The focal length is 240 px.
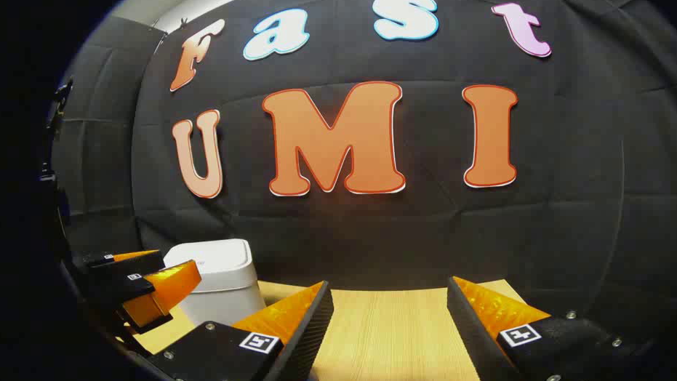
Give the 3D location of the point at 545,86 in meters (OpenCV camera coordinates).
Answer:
(0.631, -0.373, 0.441)

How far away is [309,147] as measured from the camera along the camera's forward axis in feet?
2.08

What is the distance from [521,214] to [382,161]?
480mm

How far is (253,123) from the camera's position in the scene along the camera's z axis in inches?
25.77

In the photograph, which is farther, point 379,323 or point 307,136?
point 307,136

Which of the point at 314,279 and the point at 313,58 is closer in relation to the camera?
the point at 313,58

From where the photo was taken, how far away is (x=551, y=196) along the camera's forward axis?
0.52 meters

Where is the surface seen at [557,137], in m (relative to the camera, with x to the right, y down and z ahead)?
(0.675, -0.188, 0.471)

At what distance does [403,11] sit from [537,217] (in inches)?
34.02

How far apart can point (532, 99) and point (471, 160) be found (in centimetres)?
31.6

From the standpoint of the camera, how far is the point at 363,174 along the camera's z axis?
2.032 feet

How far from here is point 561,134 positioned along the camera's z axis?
0.46 metres

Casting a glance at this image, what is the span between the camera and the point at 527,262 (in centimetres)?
57.8

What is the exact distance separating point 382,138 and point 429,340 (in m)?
0.57

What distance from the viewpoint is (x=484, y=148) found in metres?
0.53

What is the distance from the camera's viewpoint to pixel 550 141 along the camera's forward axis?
1.577 feet

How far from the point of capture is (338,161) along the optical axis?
24.62 inches

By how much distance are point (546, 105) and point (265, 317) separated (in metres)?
0.84

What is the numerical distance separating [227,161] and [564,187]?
1.09 m

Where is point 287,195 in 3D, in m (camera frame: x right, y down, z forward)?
(-0.151, 0.019, 0.679)
